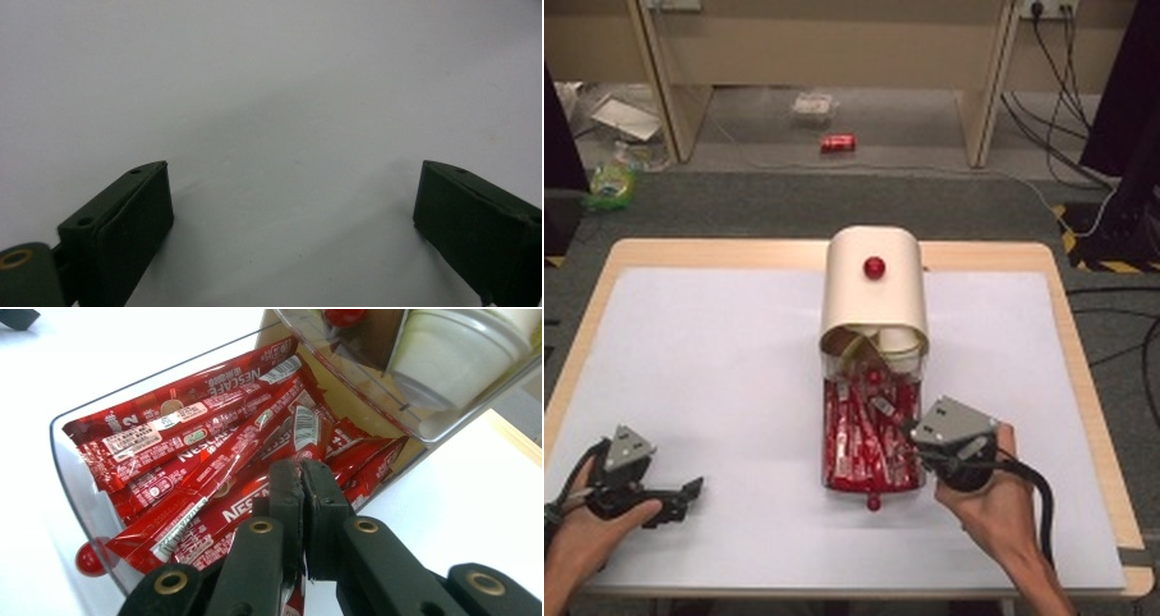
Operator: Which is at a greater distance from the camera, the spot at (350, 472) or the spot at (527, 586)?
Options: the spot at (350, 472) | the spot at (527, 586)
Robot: the spot at (527, 586)
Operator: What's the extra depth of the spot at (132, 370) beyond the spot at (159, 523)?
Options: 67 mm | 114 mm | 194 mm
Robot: 114 mm
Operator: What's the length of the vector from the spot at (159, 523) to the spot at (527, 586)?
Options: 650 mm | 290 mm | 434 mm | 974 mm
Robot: 290 mm
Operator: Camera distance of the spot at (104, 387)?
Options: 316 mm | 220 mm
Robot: 220 mm
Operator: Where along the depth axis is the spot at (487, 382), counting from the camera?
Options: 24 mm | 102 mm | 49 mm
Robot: 102 mm
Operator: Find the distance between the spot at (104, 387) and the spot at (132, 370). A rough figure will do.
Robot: 30 mm
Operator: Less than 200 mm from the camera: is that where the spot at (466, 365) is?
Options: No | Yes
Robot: Yes
